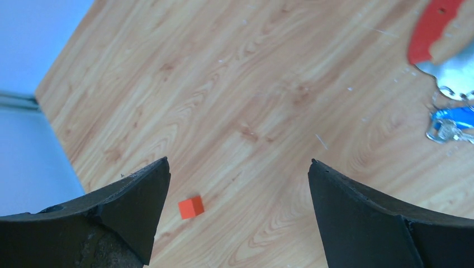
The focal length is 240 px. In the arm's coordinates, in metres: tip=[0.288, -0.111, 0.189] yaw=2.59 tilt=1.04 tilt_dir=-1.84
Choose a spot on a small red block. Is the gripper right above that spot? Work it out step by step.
Small red block: at (192, 207)
Going straight down, the gripper lands at: (297, 161)
Error right in the image ≈ -0.143 m
Error up in the image ≈ -0.068 m
Image right, in the arm's axes = (cos(yaw), sin(yaw)) = (cos(2.59), sin(2.59)) = (-0.852, 0.524)
Image up, in the arm's axes = (-sin(yaw), cos(yaw)) = (-0.524, -0.852)
Move = error right × image right + error up × image up = -0.143 × (-0.852, 0.524) + (-0.068) × (-0.524, -0.852) = (0.157, -0.017) m
Goal = tip + move = (0.288, -0.111) + (0.157, -0.017) = (0.445, -0.128) m
Distance to move = √(0.157² + (-0.017)²) = 0.158 m
Lined up (within 0.02 m)? 0.158 ≥ 0.02, so no
